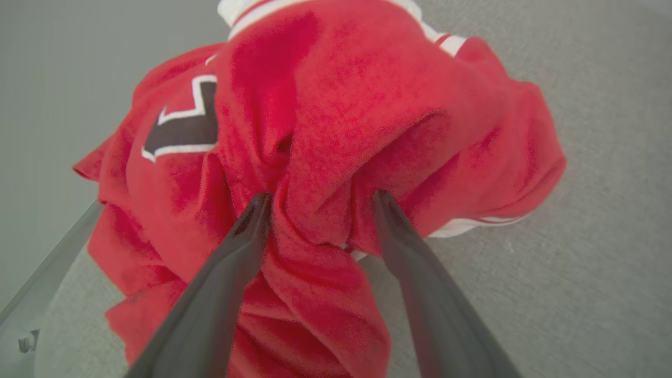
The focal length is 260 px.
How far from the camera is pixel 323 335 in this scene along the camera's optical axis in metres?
0.10

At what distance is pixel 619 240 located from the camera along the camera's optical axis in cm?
13.4

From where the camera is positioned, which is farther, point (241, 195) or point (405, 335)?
point (405, 335)

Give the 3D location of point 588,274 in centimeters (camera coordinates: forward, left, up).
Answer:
(13.0, -13.6, -5.0)

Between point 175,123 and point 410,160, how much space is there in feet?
0.32

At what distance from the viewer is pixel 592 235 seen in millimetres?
136

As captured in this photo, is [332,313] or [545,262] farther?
[545,262]

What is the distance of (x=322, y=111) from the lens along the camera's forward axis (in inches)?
3.32

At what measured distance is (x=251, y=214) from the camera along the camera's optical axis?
9.0cm

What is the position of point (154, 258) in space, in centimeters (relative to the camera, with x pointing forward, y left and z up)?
(12.0, 8.6, -3.7)

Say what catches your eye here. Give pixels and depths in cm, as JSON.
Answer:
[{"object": "garment", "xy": [341, 94], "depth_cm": 8.3}]

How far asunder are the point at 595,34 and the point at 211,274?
30.1 cm

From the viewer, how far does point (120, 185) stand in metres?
0.14

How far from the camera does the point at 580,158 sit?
151 mm

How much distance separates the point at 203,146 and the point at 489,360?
111mm

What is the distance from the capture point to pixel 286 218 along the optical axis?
96mm

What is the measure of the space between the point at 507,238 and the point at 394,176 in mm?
89

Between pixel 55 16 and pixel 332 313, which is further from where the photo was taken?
pixel 55 16
